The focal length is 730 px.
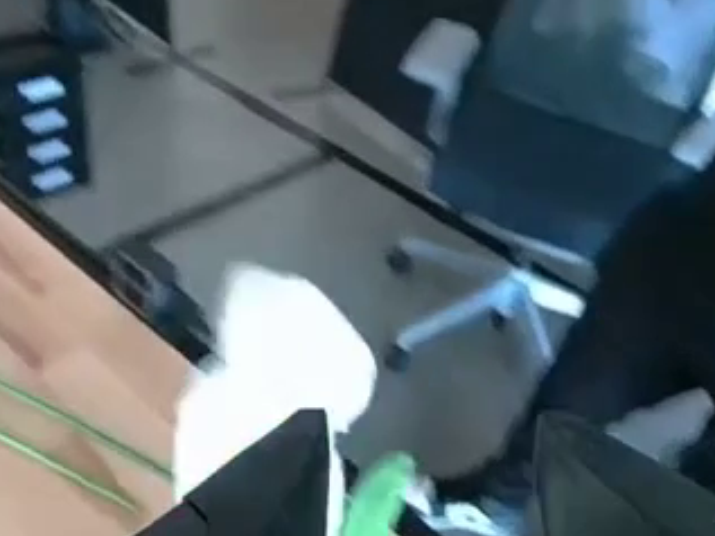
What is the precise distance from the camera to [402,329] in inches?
74.26

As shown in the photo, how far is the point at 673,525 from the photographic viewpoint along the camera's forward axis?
68mm

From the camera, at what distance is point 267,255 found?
6.700ft

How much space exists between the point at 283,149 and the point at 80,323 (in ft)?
6.38

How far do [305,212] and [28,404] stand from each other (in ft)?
5.66

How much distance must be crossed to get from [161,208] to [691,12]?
145.1 cm

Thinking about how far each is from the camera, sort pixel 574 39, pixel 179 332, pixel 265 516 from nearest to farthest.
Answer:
pixel 265 516
pixel 179 332
pixel 574 39

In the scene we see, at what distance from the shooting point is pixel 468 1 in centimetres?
226.0

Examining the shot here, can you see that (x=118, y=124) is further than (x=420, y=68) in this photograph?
Yes

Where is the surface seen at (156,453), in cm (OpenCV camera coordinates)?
(-14.1, 13.1, 51.0)

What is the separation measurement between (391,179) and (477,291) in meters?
0.61

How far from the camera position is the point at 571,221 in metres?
1.46

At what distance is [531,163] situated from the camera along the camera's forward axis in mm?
1566

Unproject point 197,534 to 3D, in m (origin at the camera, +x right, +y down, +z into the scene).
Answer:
(-0.015, 0.024, 0.066)

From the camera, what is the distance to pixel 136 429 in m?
0.52

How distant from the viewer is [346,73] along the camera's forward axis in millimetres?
2786

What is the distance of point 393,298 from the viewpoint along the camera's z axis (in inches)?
77.98

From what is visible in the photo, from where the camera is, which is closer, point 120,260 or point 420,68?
point 120,260

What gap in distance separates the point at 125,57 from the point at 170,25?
210 millimetres

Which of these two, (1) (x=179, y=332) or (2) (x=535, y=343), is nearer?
(1) (x=179, y=332)

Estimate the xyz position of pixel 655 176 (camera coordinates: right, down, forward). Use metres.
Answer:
(0.656, -0.200, 1.609)

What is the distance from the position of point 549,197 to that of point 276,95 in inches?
61.52

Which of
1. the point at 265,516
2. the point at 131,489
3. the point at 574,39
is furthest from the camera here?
the point at 574,39
